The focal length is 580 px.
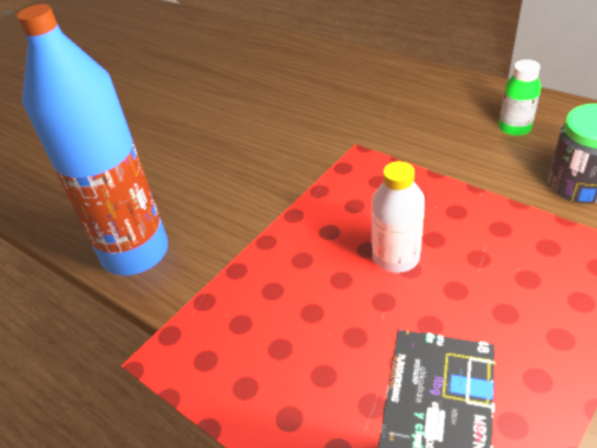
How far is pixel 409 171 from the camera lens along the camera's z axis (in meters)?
0.596

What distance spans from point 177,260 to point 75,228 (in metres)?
0.167

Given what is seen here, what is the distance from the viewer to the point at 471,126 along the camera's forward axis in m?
0.849

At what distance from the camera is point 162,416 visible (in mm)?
1560

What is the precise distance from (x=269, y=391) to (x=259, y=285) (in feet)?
0.453

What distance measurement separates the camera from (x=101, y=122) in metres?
0.569

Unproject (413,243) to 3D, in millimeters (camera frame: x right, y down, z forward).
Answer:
(124, 21, 639)

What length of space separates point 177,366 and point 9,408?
1.290 metres

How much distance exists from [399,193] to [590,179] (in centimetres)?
24.9

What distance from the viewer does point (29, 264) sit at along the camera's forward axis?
202.7 cm

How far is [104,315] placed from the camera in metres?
1.830

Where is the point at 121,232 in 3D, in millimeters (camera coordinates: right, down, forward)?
(-201, 9, 654)

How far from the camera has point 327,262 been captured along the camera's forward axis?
0.685 meters

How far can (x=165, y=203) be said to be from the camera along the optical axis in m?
0.792

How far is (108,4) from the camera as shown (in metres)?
1.298

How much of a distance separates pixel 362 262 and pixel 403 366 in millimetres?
301

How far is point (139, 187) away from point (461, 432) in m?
0.435

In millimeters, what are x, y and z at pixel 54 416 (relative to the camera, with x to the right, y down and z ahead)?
(-678, 536, 1587)
